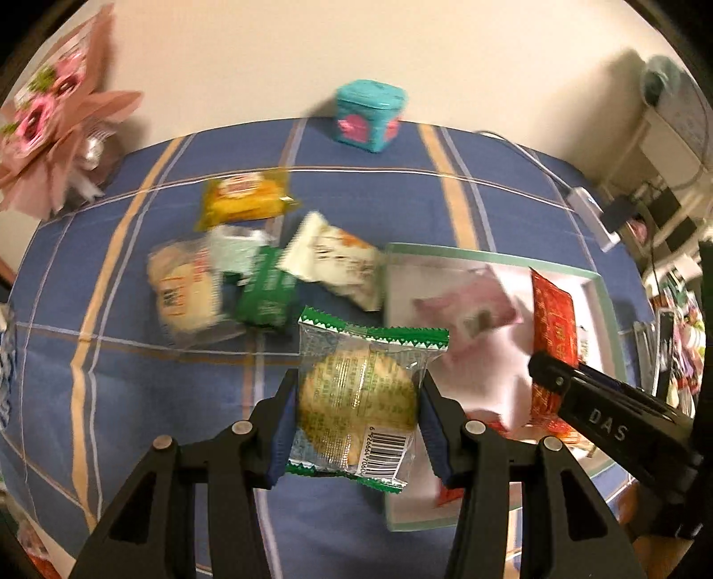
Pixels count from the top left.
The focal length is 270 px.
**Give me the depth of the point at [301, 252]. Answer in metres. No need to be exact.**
About 0.22 m.

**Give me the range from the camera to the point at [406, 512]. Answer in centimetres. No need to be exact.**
The point at [406, 512] sits about 16 cm away.

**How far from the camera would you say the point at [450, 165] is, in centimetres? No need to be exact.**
That's 33 cm.

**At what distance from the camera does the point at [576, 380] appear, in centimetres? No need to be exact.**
12 cm from the camera.

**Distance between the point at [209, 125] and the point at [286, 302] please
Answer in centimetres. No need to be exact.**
Just about 39 cm.

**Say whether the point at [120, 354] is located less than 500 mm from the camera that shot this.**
Yes

